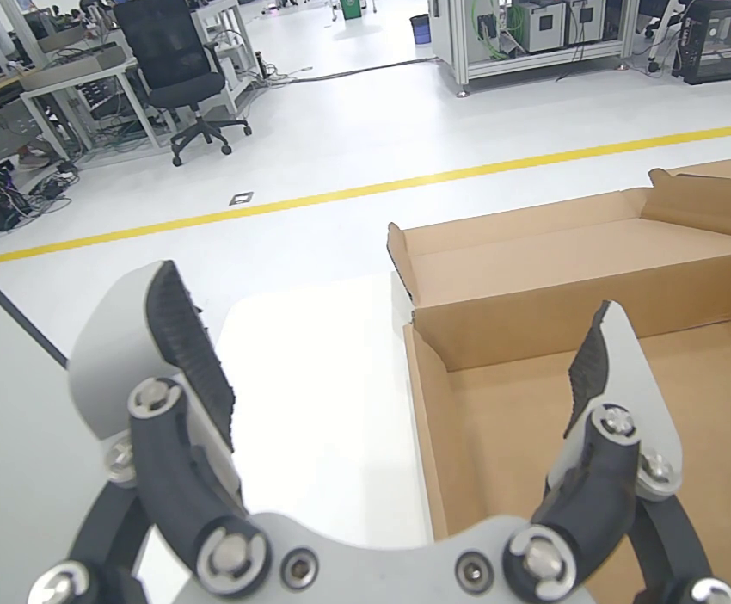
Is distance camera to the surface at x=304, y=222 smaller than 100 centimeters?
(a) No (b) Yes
(a) No
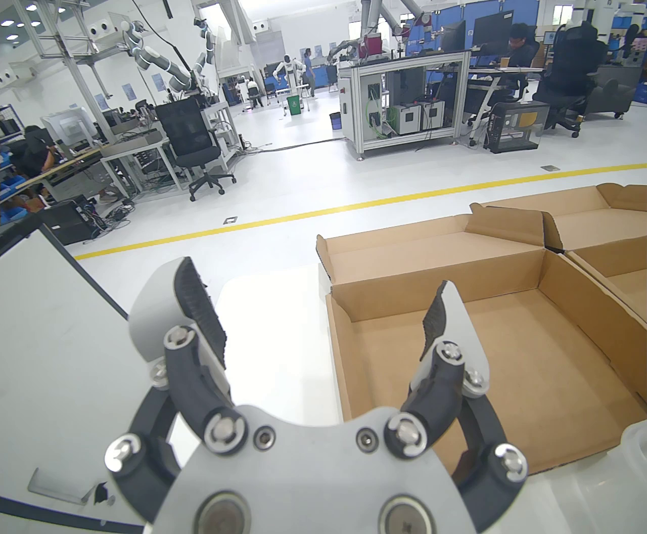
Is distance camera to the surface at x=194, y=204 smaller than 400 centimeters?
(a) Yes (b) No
(a) Yes
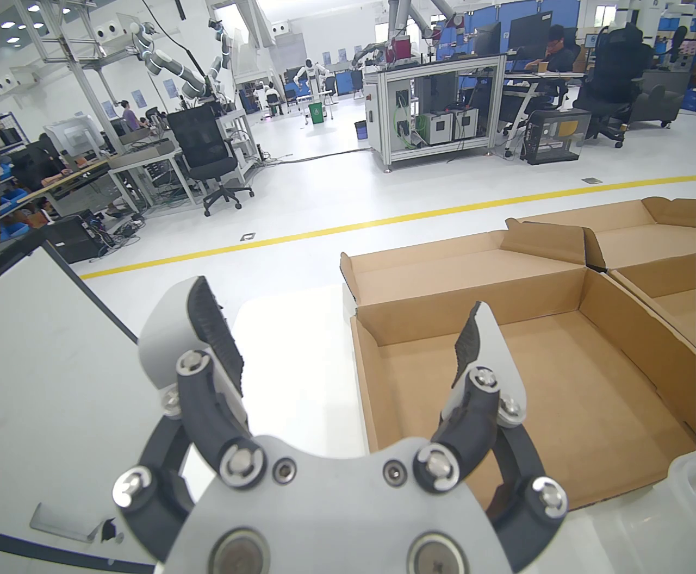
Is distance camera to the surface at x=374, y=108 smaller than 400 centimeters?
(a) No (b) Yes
(b) Yes
